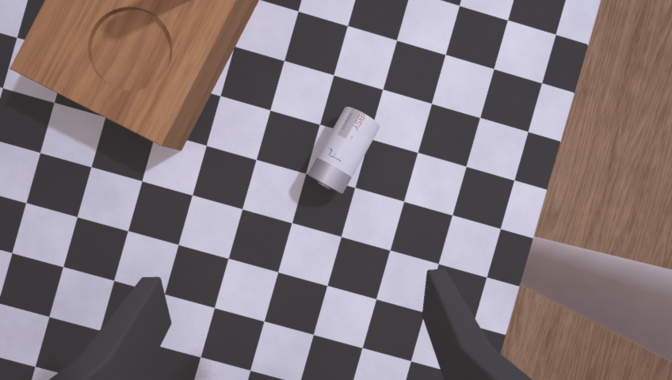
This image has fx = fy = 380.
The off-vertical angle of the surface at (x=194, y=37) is 90°.
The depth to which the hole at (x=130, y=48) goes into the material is 0.4 centimeters.
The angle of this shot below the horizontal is 88°.
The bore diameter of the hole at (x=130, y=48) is 4.9 centimeters.
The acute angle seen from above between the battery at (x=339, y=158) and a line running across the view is 61°.
